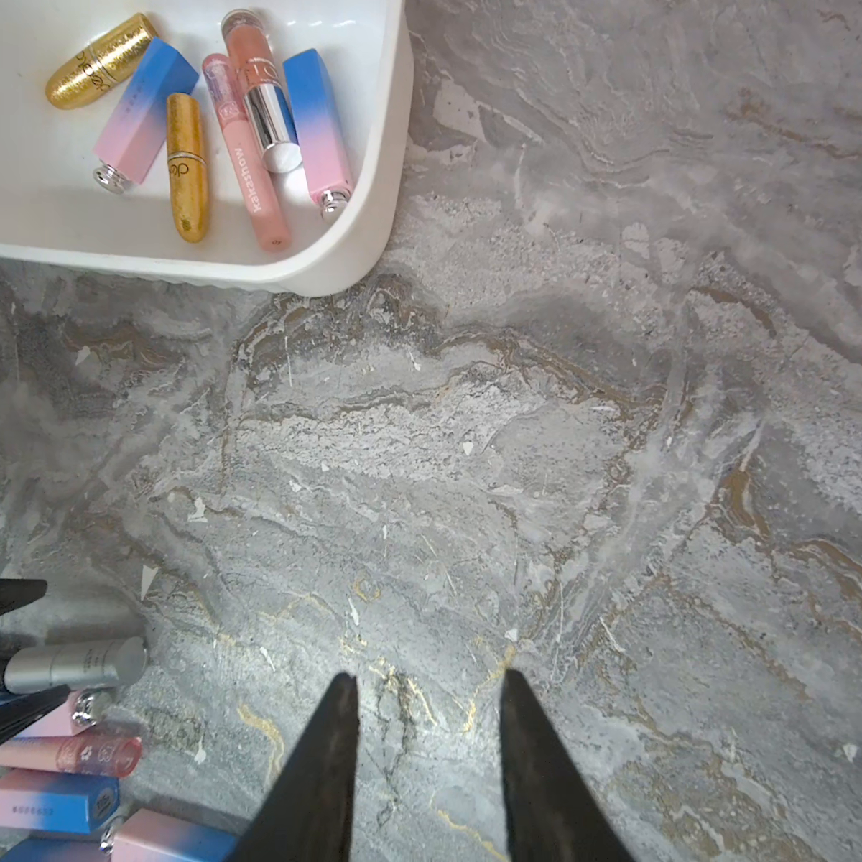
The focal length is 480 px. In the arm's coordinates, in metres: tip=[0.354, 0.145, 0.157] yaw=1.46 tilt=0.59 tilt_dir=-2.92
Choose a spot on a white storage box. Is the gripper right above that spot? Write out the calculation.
White storage box: at (11, 199)
Going straight down, the gripper lands at: (497, 563)
Gap right in the image ≈ -0.268 m
Gap up in the image ≈ 0.181 m
Image right, in the arm's axes = (cos(yaw), sin(yaw)) = (cos(1.46), sin(1.46)) = (0.111, 0.994)
Image up, in the arm's axes = (-sin(yaw), cos(yaw)) = (-0.994, 0.111)
Move = gap right × image right + gap up × image up = -0.268 × (0.111, 0.994) + 0.181 × (-0.994, 0.111) = (-0.210, -0.246) m
Goal = tip + move = (0.354, 0.145) + (-0.210, -0.246) = (0.144, -0.101) m
Length of the move = √((-0.210)² + (-0.246)²) = 0.323 m
Lined up (within 0.02 m)? 0.323 ≥ 0.02, so no
